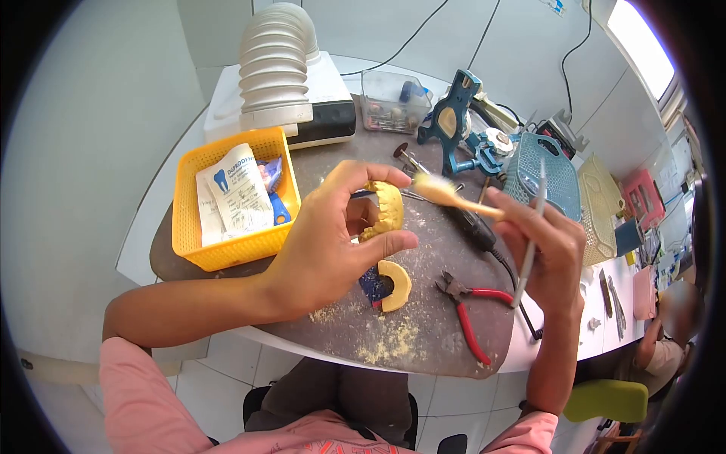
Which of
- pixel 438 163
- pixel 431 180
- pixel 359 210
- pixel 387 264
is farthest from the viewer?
pixel 438 163

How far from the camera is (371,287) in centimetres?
23.7

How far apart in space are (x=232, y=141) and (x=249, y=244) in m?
0.130

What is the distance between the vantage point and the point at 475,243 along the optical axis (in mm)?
264

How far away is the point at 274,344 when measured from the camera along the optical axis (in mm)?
203

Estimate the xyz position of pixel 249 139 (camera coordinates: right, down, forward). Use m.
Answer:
(-0.121, -0.109, 0.234)

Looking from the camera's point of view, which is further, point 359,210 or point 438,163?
point 438,163

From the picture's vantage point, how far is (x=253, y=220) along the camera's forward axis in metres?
0.221

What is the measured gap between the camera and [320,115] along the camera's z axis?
25.0 cm

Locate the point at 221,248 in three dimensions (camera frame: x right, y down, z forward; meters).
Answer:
(-0.117, 0.013, 0.183)

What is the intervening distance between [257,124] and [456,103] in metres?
0.214

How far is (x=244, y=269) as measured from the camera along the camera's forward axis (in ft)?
0.736

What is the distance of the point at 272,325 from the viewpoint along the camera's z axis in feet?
0.694

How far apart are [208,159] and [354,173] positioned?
0.628ft

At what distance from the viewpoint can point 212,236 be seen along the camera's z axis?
0.228 metres

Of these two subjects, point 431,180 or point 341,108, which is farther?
point 341,108

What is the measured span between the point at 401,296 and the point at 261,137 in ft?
0.766

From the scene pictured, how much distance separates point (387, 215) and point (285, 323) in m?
0.145

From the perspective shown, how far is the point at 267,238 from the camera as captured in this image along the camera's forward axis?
0.193 metres

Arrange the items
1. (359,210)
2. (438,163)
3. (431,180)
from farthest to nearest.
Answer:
1. (438,163)
2. (359,210)
3. (431,180)

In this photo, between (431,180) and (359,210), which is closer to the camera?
(431,180)

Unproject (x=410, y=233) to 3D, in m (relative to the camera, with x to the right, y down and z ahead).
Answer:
(0.043, 0.000, 0.176)

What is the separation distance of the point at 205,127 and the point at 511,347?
475 mm
